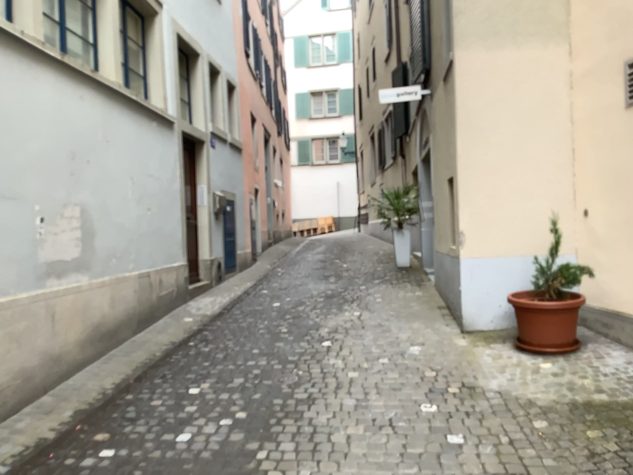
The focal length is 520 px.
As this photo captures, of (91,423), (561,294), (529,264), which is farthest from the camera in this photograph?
(529,264)

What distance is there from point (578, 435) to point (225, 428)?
203 centimetres

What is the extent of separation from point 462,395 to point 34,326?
302 cm

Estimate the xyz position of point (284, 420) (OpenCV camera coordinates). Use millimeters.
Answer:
(-168, 1139, 3219)

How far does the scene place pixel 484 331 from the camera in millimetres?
4777

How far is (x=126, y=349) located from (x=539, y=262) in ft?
12.4

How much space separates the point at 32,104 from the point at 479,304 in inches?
158

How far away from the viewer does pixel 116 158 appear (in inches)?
195

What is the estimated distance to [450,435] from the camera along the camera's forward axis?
9.63ft

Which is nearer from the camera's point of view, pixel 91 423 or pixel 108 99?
pixel 91 423

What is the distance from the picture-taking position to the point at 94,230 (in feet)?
14.8

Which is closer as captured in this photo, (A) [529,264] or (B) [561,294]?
(B) [561,294]

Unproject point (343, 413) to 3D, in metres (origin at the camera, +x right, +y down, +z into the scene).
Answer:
(0.21, 1.12, 3.30)

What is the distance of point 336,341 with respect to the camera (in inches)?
190

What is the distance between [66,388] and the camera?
385 centimetres

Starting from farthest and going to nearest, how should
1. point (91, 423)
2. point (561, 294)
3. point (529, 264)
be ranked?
point (529, 264)
point (561, 294)
point (91, 423)

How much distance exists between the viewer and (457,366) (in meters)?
4.02

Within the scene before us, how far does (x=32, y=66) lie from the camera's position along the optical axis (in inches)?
149

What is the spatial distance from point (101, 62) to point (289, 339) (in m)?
3.08

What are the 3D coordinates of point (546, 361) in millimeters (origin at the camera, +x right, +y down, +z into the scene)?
(1811, 950, 3975)

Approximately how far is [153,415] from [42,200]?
179cm

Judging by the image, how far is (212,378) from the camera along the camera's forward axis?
13.1 feet
